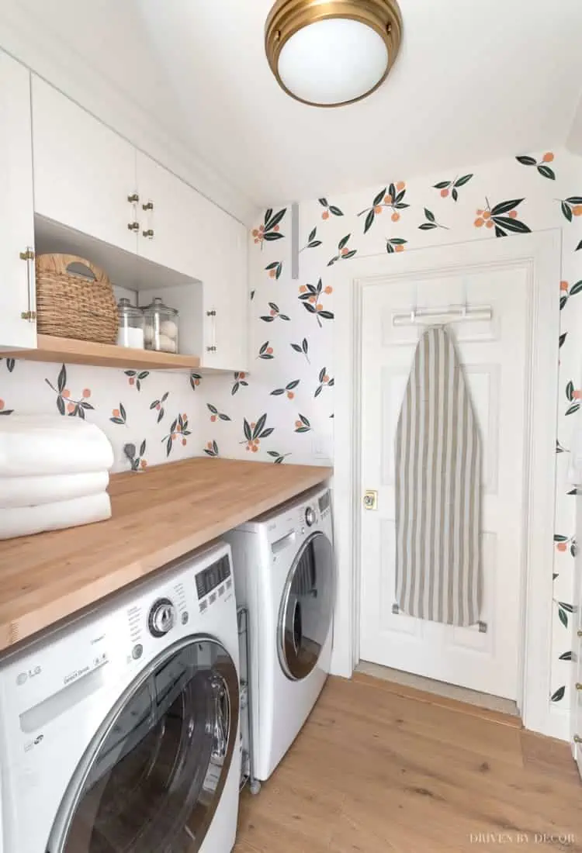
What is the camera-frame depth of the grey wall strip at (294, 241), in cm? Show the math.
Edge pixels: (295, 203), (295, 280)
Real span parallel to the image plane ≈ 37.9 cm
Apparent span = 280 − 203 = 77 px
Focal length ≈ 430 px
Distance = focal length × real span ÷ apparent span = 430 × 37.9 ÷ 77 = 211.6 cm
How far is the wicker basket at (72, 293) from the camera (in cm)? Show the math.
Edge pixels: (75, 255), (75, 340)
Real span parallel to the image plane ≈ 24.5 cm
Apparent span = 340 − 255 = 85 px
Distance = focal length × real span ÷ apparent span = 430 × 24.5 ÷ 85 = 123.9 cm
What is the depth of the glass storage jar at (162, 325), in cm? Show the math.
Edge pixels: (160, 297), (160, 351)
Real span parallel to the image plane ≈ 21.6 cm
Apparent span = 351 − 297 = 54 px
Distance = focal length × real span ÷ apparent span = 430 × 21.6 ÷ 54 = 172.0 cm
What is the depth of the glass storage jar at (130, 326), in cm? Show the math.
Edge pixels: (128, 299), (128, 348)
Real span parallel to the image plane ≈ 17.7 cm
Apparent span = 348 − 299 = 49 px
Distance = focal length × real span ÷ apparent span = 430 × 17.7 ÷ 49 = 155.3 cm
